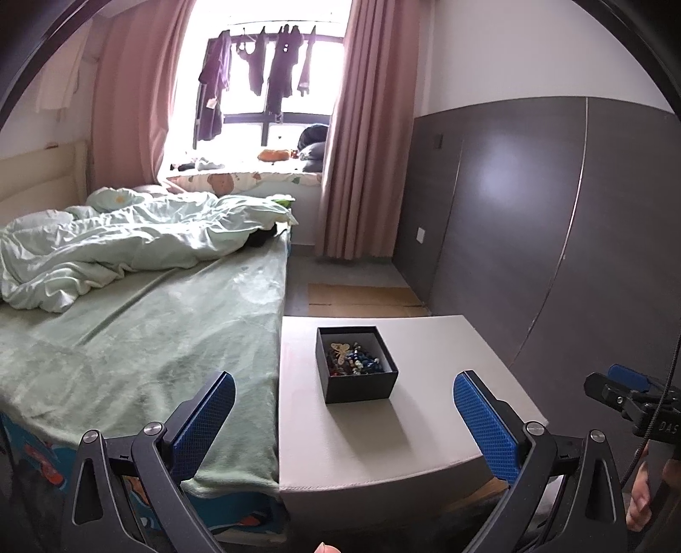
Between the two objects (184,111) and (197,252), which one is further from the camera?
(184,111)

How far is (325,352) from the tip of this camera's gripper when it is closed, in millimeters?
307

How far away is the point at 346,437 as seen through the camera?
30.9cm

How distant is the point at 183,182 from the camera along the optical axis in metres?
1.547

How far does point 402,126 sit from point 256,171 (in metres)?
1.076

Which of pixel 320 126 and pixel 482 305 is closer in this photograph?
pixel 482 305

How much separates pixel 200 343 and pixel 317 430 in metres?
0.264

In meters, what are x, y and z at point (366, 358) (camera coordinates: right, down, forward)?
(0.038, 0.100, 0.412)

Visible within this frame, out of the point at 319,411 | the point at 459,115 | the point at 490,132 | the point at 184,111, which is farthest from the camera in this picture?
the point at 184,111

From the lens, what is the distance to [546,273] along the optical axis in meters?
0.653

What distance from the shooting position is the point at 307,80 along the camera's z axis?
1.549 meters

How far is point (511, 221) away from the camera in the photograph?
2.635ft

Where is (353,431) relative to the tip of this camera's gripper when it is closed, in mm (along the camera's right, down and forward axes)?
(14, 147, 188)

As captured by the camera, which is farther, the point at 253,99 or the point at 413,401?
the point at 253,99

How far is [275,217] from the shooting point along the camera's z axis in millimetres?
935

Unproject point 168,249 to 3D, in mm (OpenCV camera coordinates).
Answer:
(-516, -136, 643)

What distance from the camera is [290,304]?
1.398 meters

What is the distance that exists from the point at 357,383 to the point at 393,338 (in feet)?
0.631

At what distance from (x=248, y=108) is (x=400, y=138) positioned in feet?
5.502

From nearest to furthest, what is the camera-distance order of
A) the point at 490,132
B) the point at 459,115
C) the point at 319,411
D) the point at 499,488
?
the point at 319,411, the point at 499,488, the point at 490,132, the point at 459,115

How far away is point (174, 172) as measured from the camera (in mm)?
1657

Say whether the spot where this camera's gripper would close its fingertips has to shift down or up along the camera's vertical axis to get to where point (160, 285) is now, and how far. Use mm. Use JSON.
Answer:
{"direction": "up", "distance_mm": 62}

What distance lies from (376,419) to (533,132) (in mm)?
1021

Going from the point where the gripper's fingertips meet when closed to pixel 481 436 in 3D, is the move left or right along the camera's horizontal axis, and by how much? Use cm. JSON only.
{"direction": "right", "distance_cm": 5.2}

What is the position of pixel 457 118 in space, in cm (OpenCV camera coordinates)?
(60.6, -93.9, 105.0)

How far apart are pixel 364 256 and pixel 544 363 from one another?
1599mm

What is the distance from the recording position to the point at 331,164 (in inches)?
61.49
